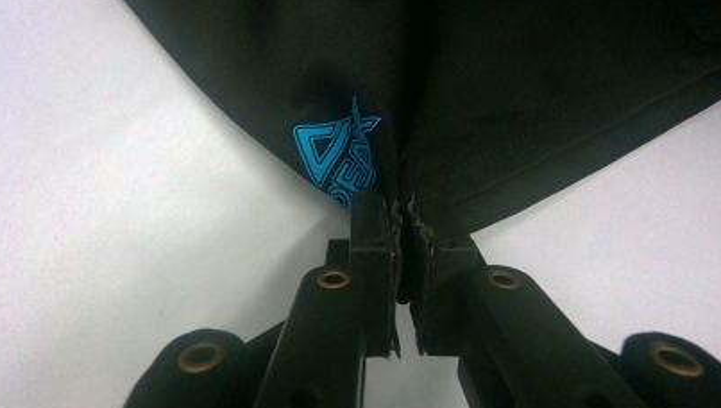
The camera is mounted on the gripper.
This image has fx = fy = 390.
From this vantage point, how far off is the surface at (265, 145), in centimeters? It's 12.3 centimeters away.
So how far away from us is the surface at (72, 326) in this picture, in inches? Its depth is about 4.5 inches.
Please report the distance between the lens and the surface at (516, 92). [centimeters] Roughly 13.3 centimeters.
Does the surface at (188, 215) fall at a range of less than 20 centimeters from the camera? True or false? True.
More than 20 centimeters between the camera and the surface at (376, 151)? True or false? False.
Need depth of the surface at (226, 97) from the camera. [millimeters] It's about 127 millimeters away.
